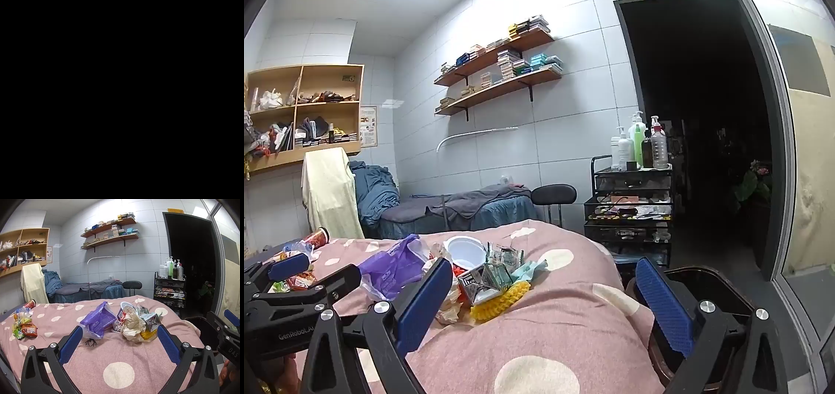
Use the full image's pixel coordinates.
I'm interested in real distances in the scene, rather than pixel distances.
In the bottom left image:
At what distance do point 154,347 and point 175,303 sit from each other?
696mm

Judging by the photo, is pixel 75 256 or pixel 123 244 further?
pixel 75 256

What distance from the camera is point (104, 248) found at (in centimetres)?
156.6

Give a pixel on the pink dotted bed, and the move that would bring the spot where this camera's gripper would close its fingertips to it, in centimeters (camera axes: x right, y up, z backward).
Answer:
[118, 358], offset (-0.4, -10.6, -6.0)

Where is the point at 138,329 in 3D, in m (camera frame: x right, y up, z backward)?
(0.050, -0.084, -0.248)

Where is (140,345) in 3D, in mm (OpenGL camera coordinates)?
(54, -125, -226)

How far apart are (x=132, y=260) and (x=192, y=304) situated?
7.525ft

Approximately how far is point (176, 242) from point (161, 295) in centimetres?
115.0

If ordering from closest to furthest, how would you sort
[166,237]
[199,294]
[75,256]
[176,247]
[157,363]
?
[157,363] < [166,237] < [176,247] < [199,294] < [75,256]

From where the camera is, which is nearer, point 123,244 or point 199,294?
point 123,244

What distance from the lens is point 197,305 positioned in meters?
2.07

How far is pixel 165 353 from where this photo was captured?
17.1 cm

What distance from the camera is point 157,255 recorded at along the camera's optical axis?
3.963 feet

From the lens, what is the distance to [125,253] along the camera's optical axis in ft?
4.67

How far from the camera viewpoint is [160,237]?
108.6 centimetres

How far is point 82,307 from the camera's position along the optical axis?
22.27 inches

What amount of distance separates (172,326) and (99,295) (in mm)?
897

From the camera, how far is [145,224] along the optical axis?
109.4cm
